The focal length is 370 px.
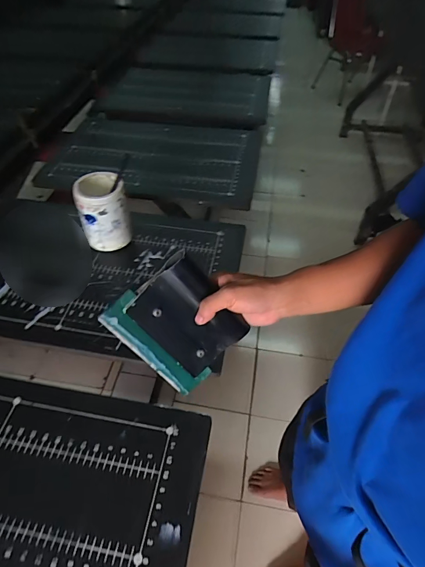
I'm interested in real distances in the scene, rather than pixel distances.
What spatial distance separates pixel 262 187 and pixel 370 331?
96.67 inches

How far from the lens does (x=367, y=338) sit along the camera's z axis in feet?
1.215

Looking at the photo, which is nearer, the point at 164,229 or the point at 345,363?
the point at 345,363

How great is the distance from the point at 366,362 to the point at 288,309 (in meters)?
0.119

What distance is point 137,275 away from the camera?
2.541 ft

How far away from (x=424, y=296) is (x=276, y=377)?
128.2cm

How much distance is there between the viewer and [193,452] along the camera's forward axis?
0.528 m

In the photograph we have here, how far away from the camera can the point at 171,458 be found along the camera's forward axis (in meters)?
0.523

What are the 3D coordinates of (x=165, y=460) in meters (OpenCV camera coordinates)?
(-0.069, 0.255, 0.521)

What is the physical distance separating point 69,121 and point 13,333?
3.569 feet

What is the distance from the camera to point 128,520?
46.9 centimetres

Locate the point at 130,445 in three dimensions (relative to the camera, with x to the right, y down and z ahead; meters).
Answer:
(-0.121, 0.239, 0.533)

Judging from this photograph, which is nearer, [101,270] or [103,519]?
[103,519]

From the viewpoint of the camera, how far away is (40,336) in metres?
0.665

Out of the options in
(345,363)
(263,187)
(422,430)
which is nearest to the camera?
(422,430)

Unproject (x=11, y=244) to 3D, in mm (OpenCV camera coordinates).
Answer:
(-456, -87, 820)

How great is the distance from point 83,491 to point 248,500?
98.7 centimetres

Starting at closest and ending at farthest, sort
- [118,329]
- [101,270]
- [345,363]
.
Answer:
[345,363] → [118,329] → [101,270]

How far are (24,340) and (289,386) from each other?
3.766 feet

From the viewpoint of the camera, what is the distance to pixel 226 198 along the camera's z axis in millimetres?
981

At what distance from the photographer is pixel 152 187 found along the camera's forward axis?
1000mm

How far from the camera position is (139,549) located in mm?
448

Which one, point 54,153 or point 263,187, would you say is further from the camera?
point 263,187
